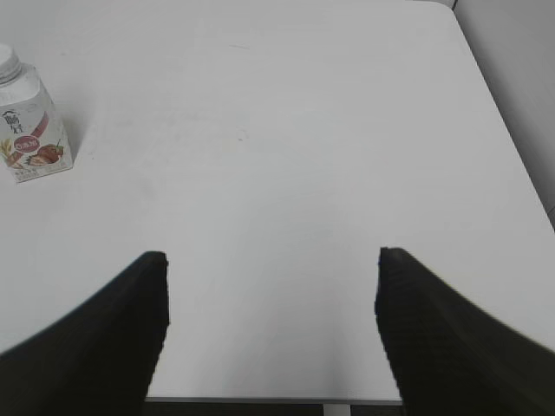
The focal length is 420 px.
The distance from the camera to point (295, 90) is 0.561m.
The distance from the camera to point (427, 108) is 0.547m.
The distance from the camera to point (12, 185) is 0.441m.
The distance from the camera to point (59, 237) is 0.406m.
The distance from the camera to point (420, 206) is 0.445m.
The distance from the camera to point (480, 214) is 0.442m.
